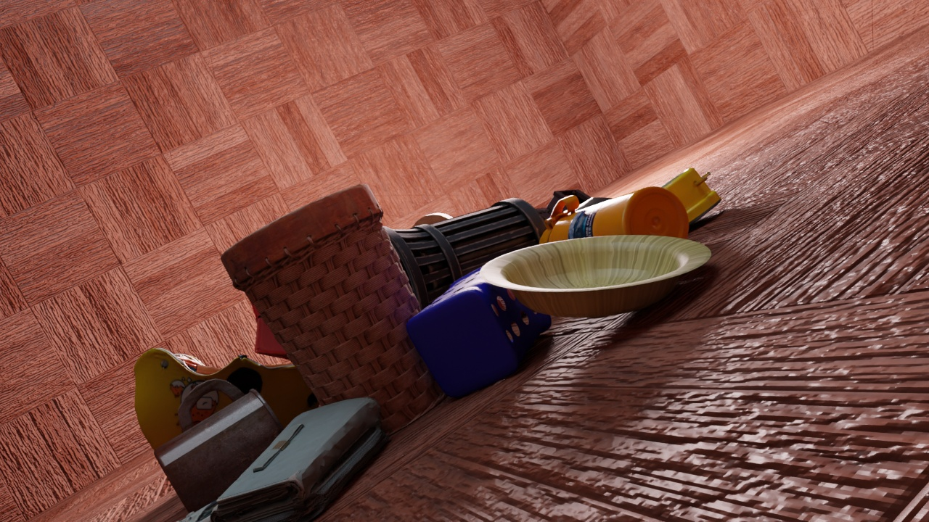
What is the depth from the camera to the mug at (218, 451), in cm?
64.0
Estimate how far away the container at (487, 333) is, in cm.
60.5
